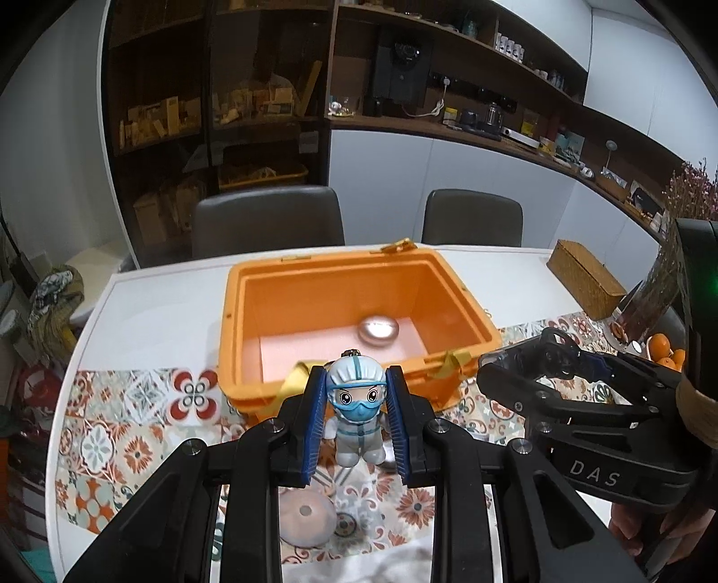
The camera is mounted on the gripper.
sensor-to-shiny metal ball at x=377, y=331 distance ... 42.0 cm
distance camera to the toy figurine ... 10.6 cm
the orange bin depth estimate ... 39.2 cm
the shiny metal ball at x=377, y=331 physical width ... 6.2 cm
